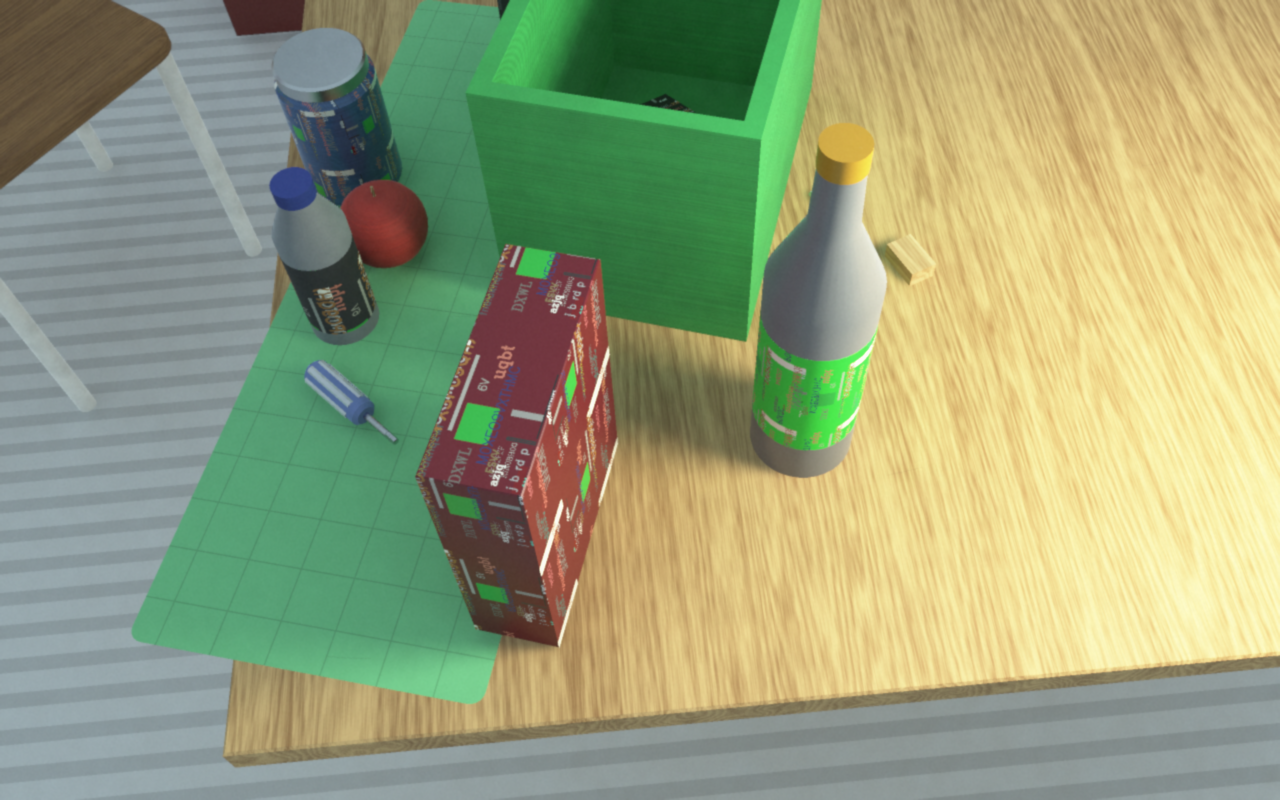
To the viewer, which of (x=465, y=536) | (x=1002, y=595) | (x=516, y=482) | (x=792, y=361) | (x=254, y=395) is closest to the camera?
(x=516, y=482)

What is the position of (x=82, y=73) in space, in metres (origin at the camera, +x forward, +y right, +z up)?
(1.610, -0.770, 0.451)

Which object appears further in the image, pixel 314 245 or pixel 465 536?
pixel 314 245

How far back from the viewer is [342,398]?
0.883 metres

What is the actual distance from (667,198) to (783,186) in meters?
0.208

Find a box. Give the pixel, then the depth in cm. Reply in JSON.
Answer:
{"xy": [525, 444], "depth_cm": 63.0}

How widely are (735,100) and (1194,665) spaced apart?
0.610 m

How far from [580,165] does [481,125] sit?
0.238 ft

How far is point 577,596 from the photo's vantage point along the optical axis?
81.3 cm

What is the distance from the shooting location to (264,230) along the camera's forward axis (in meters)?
2.056

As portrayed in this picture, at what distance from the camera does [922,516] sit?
0.838m

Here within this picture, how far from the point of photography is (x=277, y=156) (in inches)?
84.81

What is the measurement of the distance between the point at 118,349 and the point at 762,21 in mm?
1347

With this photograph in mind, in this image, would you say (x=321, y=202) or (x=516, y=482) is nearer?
(x=516, y=482)

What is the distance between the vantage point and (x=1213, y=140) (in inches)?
40.54

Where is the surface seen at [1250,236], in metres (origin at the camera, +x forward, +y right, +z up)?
(0.969, 0.508, 0.136)

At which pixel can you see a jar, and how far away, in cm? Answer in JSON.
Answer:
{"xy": [335, 111], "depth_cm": 92.4}

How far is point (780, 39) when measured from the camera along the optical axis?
794 mm

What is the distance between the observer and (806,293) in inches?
27.34
